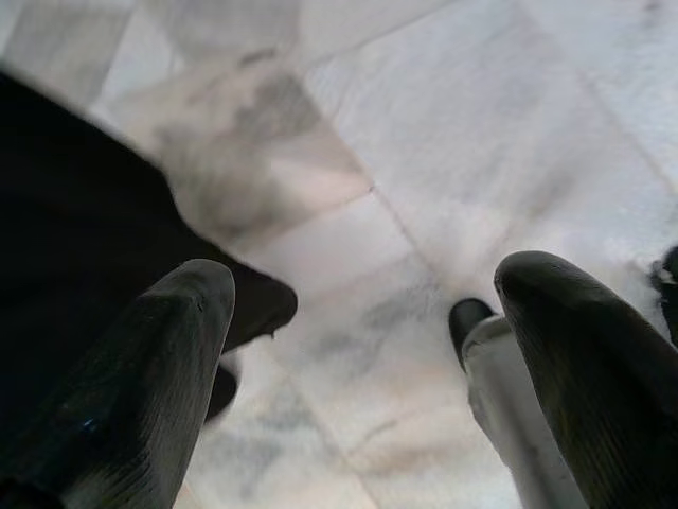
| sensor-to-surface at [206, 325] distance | 84 millimeters. |
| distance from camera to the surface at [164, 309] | 74 millimeters. |
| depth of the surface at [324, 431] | 654 millimeters. |
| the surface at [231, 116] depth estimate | 712 millimeters. |
